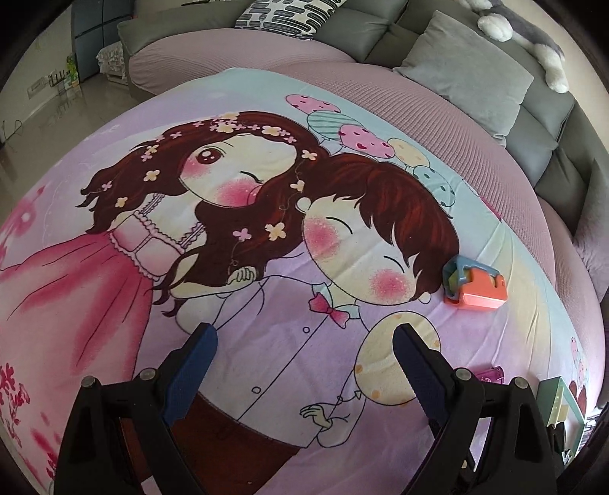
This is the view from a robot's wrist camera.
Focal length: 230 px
Q: Measured from the camera, is the point at column 314, row 99 farther than the point at column 372, row 252? Reply YES or NO.
A: YES
Q: Say how far the point at column 119, row 363 is from the point at column 142, row 306.
A: about 0.037 m
Q: At what distance from the camera does the point at column 142, row 306 appear?
A: about 0.108 m
Q: Of the two, the point at column 286, row 103 and the point at column 290, row 284, which one is farther back?
A: the point at column 286, row 103
Q: Say the depth of the point at column 119, row 363.
A: about 0.090 m
Q: What's the distance from my viewpoint to the point at column 299, row 145?
A: about 0.183 m
Q: What is the distance between the point at column 286, row 103 and the point at column 299, row 145, measured point to point?
A: about 0.086 m
